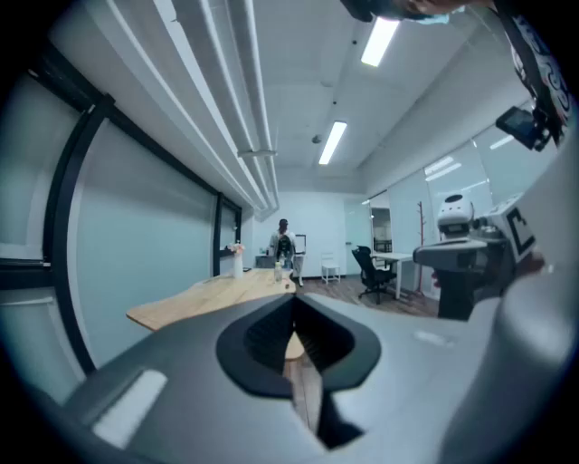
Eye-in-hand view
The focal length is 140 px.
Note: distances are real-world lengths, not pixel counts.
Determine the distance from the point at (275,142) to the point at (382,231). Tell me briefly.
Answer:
About 4.05 m, straight-line.
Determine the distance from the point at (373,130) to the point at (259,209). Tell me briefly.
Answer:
About 3.69 m, straight-line.
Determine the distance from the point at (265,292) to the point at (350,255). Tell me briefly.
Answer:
About 3.75 m, straight-line.
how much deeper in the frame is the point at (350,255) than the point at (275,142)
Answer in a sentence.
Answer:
The point at (350,255) sits 1.05 m further back.
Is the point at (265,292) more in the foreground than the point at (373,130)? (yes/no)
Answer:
Yes
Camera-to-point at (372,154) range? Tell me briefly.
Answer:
Approximately 3.65 m.
